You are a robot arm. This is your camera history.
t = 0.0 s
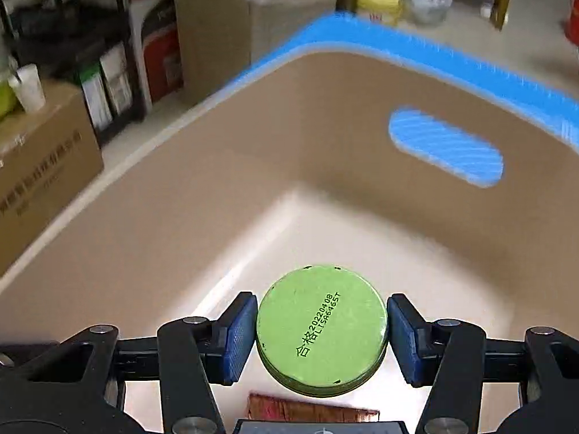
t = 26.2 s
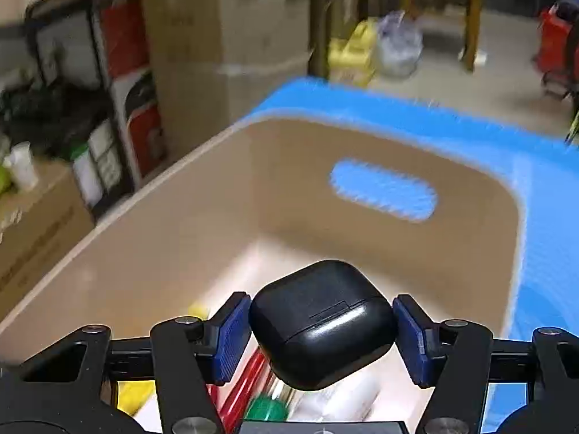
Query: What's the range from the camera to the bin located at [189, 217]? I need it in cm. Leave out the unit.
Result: 27.9
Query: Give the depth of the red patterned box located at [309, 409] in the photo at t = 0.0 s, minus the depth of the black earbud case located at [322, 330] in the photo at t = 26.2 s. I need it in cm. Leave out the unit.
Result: 5.7
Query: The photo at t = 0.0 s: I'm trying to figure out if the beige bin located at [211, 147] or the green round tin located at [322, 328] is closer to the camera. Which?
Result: green round tin
